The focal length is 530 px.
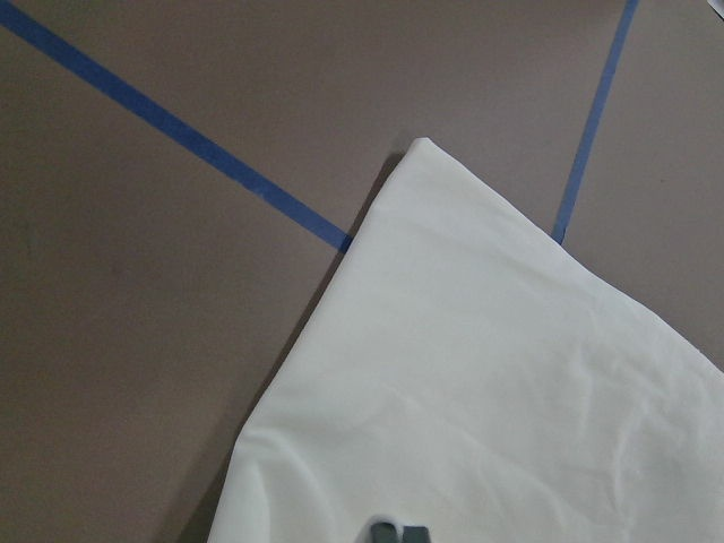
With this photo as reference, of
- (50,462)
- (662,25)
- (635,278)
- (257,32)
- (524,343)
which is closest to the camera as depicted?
(50,462)

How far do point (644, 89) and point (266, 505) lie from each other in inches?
15.52

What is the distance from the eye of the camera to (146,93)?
0.765 ft

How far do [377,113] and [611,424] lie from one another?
0.738 ft

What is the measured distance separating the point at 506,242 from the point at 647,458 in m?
0.155

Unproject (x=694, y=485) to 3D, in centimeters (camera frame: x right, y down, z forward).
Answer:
(20.2, 12.9, 31.9)

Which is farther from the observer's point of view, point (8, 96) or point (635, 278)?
point (635, 278)

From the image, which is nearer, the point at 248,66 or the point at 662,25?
the point at 248,66

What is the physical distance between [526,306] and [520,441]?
75mm

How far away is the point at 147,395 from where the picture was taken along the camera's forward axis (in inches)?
8.20

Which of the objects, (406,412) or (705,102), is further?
(705,102)

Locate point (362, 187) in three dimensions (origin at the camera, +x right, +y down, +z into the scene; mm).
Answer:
(0, -45, 272)

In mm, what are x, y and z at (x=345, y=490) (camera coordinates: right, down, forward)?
(-8, 96, 234)

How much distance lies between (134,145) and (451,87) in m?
0.184

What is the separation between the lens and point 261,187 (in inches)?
9.76

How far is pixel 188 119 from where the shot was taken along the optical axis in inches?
9.41

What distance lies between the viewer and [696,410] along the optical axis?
13.34 inches

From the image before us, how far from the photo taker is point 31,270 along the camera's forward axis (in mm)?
200

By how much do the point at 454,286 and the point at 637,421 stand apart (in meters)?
0.148

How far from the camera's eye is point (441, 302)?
0.277m

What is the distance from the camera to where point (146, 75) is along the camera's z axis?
0.771ft

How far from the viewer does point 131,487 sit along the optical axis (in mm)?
199

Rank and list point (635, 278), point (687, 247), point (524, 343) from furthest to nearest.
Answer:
point (687, 247) → point (635, 278) → point (524, 343)
